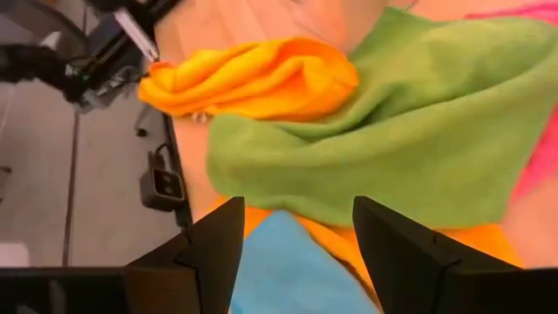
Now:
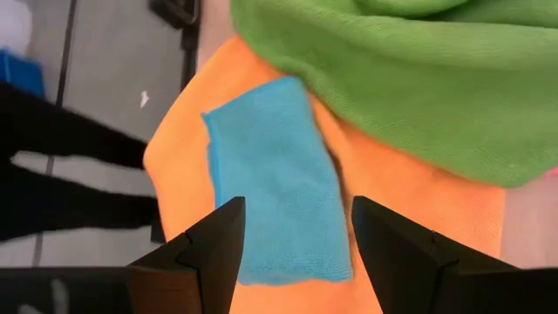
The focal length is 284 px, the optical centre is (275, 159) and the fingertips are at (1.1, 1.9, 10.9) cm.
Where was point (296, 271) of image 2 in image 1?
out of view
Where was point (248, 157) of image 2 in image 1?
[264, 287]
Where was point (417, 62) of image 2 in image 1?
[364, 159]
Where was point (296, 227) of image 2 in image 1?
out of view
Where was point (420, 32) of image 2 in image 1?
[354, 138]
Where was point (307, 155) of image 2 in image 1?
[319, 270]
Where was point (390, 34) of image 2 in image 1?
[334, 148]
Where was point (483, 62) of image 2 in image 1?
[407, 140]
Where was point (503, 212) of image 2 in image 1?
[508, 240]
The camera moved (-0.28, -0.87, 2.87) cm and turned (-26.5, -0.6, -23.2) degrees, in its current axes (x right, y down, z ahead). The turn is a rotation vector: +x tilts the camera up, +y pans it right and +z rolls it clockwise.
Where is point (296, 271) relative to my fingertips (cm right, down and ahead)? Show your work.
Match in image 1: out of view, so can't triangulate
Depth ≈ 21.0 cm
Right of the camera = (x - centre x) × depth / focal length = (296 - 275) × 21.0 / 284 = 1.6 cm
Down from the camera = (y - centre y) × depth / focal length = (271 - 159) × 21.0 / 284 = 8.3 cm
Offset = (right, down, depth) - fingertips = (1.6, 8.3, 21.0) - (1.1, 1.9, 10.9) = (0.5, 6.4, 10.1) cm
If I closed now, would that point be between the fingertips? no
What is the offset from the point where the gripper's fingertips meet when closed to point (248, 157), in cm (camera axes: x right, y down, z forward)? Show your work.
Match in image 1: (264, 287)
Lens distortion: small, but the point shifts too little to triangulate reliably
Depth ≈ 23.9 cm
Right of the camera = (x - centre x) × depth / focal length = (248 - 275) × 23.9 / 284 = -2.3 cm
Down from the camera = (y - centre y) × depth / focal length = (157 - 159) × 23.9 / 284 = -0.2 cm
Offset = (right, down, depth) - fingertips = (-2.3, -0.2, 23.9) - (1.1, 1.9, 10.9) = (-3.4, -2.1, 13.0) cm
If I closed now, would that point be between the fingertips? no
